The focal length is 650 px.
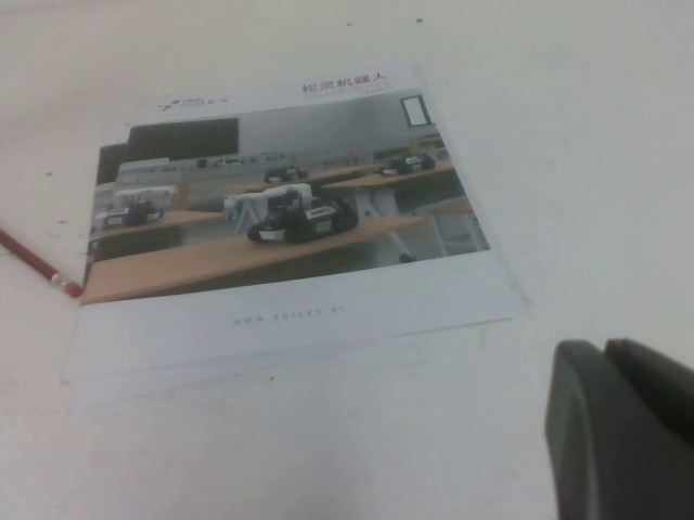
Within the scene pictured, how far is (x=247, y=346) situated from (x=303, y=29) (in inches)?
15.67

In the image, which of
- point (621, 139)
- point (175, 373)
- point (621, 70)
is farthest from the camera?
point (621, 70)

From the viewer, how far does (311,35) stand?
23.76 inches

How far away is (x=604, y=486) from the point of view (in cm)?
7.0

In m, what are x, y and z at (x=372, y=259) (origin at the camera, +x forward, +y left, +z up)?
(0.353, -0.019, 0.004)

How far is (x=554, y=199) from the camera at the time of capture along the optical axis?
0.38 meters

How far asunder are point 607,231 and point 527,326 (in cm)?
8.6

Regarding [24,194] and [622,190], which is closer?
[622,190]

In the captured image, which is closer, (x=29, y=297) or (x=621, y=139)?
(x=29, y=297)

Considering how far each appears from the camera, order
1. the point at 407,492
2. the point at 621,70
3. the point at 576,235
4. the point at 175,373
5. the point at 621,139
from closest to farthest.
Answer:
the point at 407,492 → the point at 175,373 → the point at 576,235 → the point at 621,139 → the point at 621,70

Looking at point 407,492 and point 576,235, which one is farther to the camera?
point 576,235

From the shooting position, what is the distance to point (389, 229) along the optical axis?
37.2cm

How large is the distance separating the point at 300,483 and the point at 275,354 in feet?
0.23

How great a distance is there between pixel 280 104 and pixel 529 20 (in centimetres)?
24.0

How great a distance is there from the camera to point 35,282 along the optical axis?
37.0cm

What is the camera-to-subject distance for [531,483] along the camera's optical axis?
0.24 m

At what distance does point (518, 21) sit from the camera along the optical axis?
57.5cm

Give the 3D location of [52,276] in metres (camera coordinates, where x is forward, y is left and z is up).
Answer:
(0.371, 0.160, -0.005)

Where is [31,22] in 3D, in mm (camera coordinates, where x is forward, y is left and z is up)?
(717, 332, 267)

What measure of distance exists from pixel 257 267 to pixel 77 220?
13.4 centimetres

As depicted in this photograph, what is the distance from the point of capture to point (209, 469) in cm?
26.5

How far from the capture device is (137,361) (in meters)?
0.32

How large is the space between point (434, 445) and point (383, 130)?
0.26m
